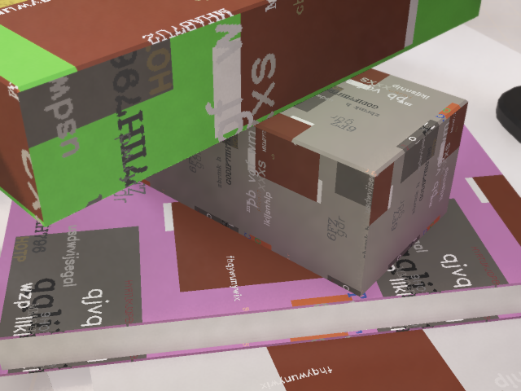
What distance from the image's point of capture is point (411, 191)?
0.22 metres

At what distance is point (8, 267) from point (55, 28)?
0.287ft

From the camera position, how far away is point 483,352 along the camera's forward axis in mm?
224

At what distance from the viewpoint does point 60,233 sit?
0.24 metres

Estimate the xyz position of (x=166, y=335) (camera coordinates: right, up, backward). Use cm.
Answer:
(-2.8, -4.2, -21.7)

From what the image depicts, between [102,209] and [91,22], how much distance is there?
89 millimetres

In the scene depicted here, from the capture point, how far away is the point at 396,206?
214mm

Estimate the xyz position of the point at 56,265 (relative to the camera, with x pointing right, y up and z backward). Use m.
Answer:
(-0.065, -0.022, -0.231)

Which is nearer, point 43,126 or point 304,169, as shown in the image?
point 43,126

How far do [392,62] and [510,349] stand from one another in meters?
0.23

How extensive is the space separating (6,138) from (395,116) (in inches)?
4.42

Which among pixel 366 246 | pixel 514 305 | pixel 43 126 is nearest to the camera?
pixel 43 126

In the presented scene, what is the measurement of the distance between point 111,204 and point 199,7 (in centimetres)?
9.3

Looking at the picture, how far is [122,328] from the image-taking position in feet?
0.70

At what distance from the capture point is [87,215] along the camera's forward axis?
0.828 ft

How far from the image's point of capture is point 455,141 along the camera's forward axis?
234mm

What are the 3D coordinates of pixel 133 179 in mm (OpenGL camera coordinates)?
(-33, 4, -187)

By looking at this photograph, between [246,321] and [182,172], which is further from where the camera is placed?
[182,172]

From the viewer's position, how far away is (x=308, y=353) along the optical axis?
22.3 cm

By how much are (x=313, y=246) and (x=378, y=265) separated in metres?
0.02

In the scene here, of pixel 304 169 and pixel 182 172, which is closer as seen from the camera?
pixel 304 169

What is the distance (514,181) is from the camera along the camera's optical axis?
320 millimetres

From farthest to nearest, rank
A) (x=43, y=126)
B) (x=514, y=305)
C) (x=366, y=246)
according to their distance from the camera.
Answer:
(x=514, y=305) > (x=366, y=246) > (x=43, y=126)
